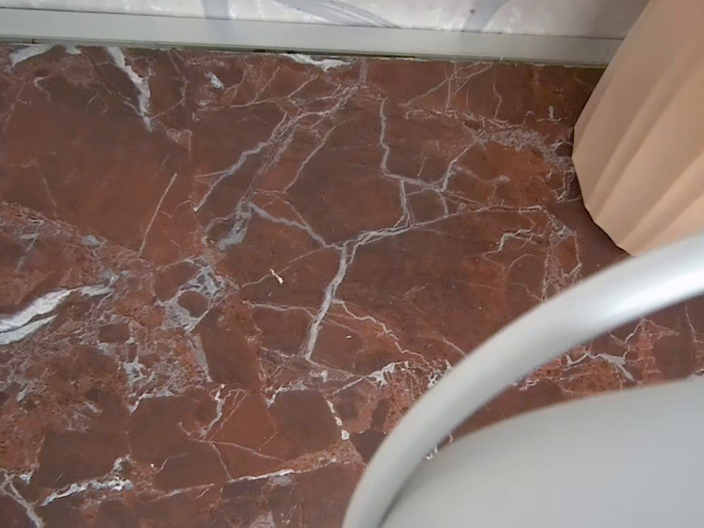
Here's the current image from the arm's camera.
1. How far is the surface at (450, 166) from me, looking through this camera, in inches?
14.6 inches
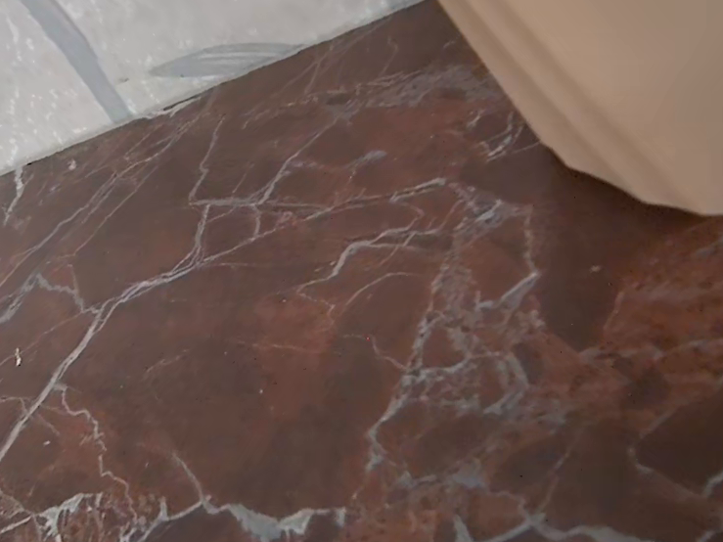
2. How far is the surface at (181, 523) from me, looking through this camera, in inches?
7.6 inches
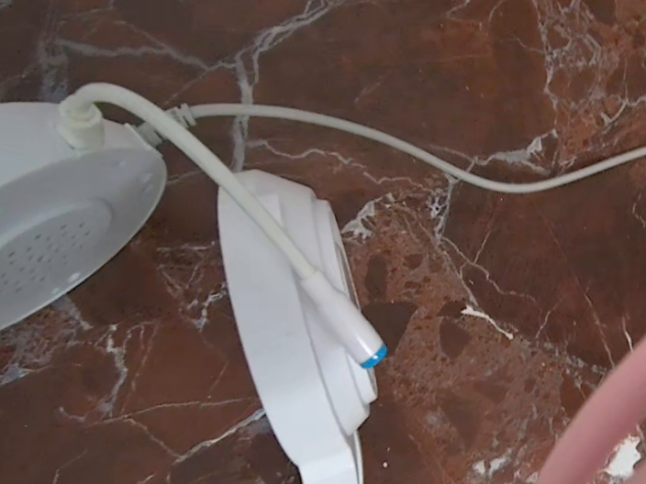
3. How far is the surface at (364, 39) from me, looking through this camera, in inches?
12.6 inches
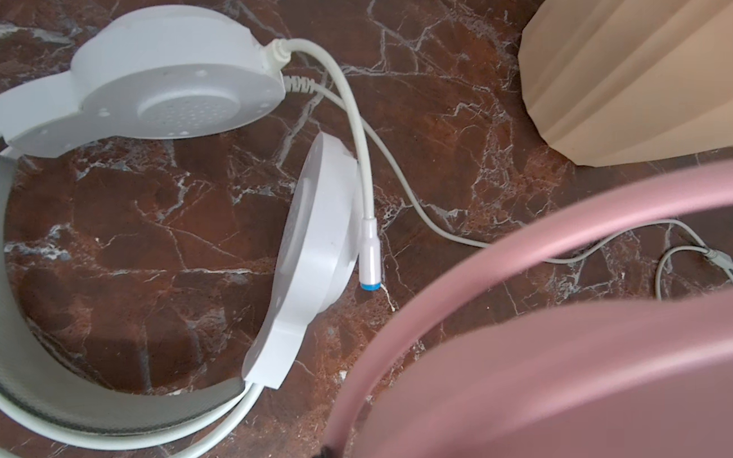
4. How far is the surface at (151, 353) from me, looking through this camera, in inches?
8.5 inches
